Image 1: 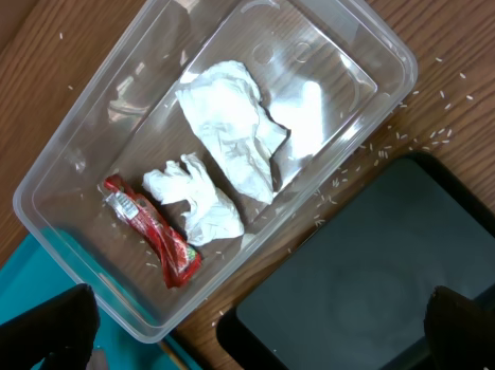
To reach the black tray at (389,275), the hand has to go right.
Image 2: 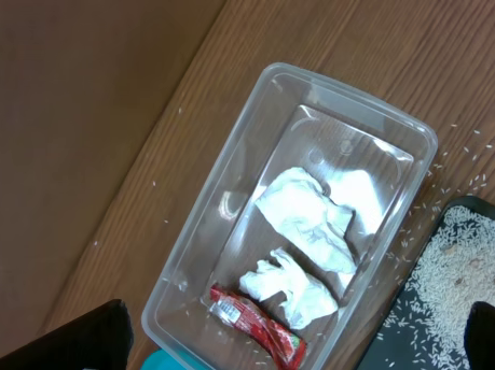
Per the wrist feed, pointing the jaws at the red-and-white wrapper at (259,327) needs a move down.
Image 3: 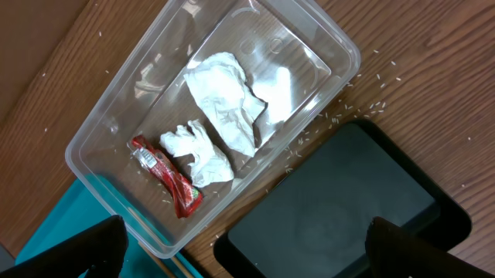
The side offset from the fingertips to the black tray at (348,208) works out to 13.8 cm to the right.
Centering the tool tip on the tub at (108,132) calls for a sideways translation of 18.8 cm to the left.
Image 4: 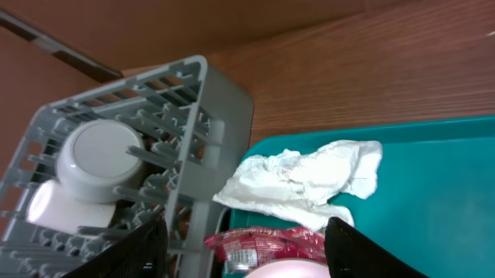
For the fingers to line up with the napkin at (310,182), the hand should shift 6.4 cm to the right.
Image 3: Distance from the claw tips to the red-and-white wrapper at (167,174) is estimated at 29.4 cm.
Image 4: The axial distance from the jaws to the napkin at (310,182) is 13.6 cm.
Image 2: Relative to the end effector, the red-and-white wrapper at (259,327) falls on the left.
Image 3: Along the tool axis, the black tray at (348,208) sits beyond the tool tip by 19.4 cm.
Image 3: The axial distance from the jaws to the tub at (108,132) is 24.0 cm.
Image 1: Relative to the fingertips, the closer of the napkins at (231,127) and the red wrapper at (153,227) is the napkins.
